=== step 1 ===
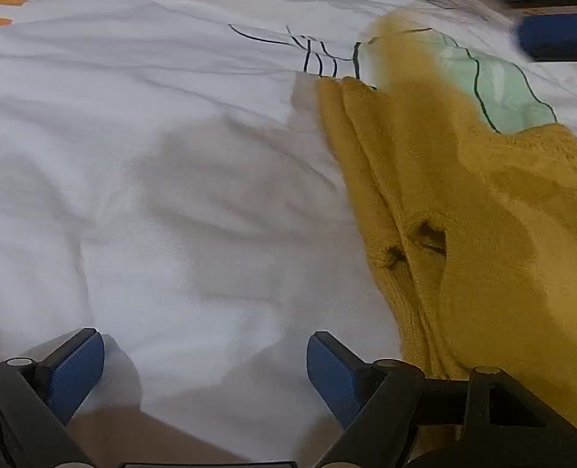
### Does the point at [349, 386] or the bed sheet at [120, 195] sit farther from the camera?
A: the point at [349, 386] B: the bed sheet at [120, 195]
B

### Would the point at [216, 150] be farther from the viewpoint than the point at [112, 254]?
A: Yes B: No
A

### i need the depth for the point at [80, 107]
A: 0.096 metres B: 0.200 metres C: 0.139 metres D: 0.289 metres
B

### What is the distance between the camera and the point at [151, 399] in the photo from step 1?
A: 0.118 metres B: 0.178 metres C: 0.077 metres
A

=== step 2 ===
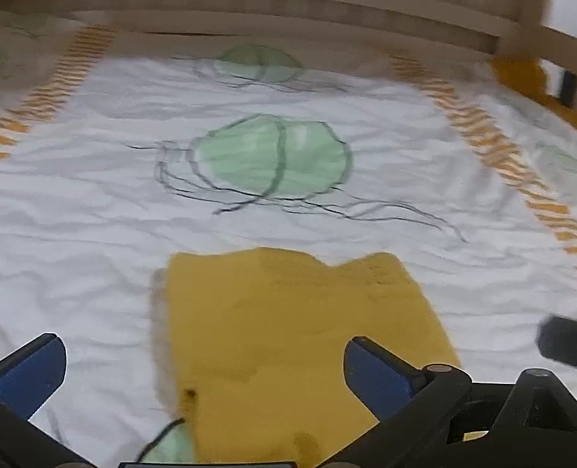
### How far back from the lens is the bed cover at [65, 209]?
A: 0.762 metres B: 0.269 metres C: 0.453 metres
C

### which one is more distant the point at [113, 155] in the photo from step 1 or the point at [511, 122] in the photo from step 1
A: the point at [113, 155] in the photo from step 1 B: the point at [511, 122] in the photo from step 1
B

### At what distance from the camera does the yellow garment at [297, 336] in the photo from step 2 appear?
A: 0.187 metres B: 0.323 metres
B

